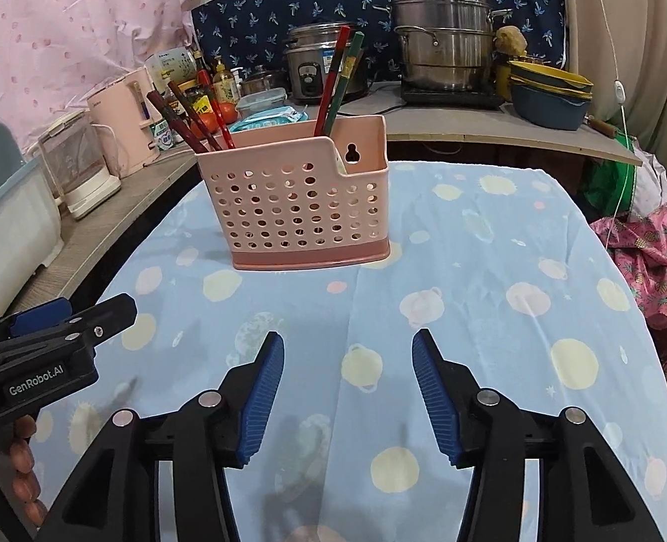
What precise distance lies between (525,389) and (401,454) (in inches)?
4.40

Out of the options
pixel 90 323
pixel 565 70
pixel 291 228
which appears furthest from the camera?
pixel 565 70

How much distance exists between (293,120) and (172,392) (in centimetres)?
62.7

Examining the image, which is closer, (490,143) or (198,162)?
(198,162)

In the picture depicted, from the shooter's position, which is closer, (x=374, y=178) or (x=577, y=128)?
(x=374, y=178)

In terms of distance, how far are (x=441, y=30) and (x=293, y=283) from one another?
69.6 cm

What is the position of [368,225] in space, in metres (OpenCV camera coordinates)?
(0.036, -0.047, 0.316)

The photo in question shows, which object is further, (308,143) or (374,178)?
(374,178)

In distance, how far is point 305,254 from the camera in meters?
0.336

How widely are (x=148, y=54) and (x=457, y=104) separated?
1103 millimetres

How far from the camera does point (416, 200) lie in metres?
0.415

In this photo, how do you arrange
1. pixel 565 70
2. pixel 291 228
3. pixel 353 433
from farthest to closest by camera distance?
pixel 565 70 → pixel 291 228 → pixel 353 433

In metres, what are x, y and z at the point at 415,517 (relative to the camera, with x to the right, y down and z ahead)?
(0.052, 0.165, 0.152)

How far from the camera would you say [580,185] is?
0.645m

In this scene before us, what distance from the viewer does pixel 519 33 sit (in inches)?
22.66

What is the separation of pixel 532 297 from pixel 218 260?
36.2 centimetres

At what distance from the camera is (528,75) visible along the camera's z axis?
503 millimetres

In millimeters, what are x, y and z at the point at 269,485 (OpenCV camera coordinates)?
(-48, 156, 182)

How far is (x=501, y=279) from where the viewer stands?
0.288 m

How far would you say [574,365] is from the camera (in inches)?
7.94

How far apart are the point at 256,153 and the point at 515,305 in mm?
281

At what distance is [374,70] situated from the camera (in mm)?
998

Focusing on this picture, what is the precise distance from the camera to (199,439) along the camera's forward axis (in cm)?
6.1
